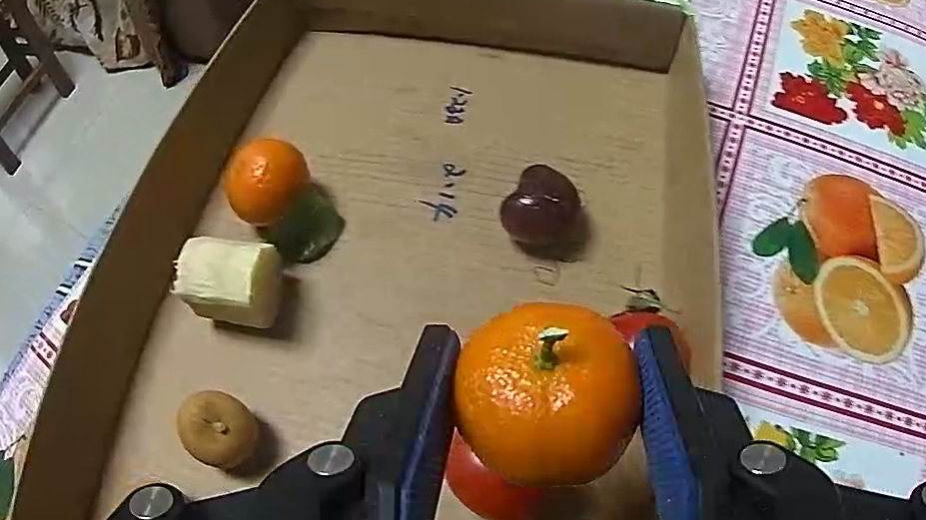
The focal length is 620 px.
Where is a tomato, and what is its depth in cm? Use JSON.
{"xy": [483, 490], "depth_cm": 15.5}
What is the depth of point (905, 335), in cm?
21.7
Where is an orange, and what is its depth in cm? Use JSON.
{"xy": [544, 377], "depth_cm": 10.2}
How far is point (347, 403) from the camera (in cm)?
19.2
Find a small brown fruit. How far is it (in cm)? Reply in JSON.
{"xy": [217, 427], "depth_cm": 15.9}
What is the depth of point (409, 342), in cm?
20.8
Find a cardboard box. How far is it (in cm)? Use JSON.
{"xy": [412, 85], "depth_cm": 28.3}
